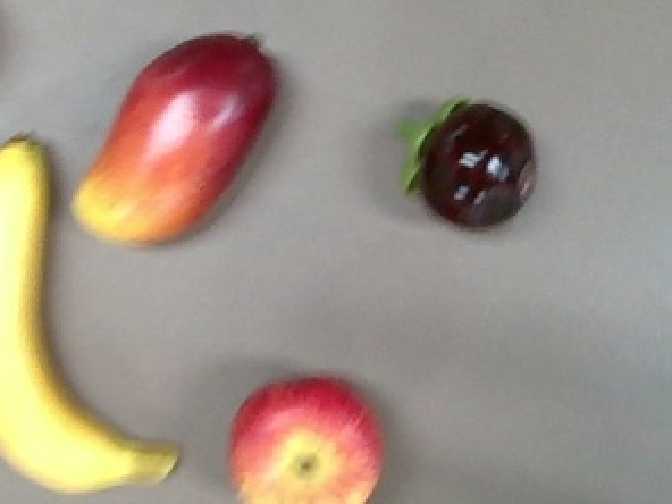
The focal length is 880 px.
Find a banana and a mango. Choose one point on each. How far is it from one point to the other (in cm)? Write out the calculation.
Banana: pixel (21, 332), depth: about 44.7 cm
Mango: pixel (175, 137), depth: about 41.5 cm
Difference in the image plane: about 12.4 cm
Depth difference = 44.7 - 41.5 = 3.2 cm
Straight-line distance = sqrt(difference in the image plane^2 + depth difference^2) = sqrt(12.4^2 + 3.2^2) = 12.8 cm
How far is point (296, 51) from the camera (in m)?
0.462
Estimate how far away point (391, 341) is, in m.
0.465
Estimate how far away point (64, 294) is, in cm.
47.7
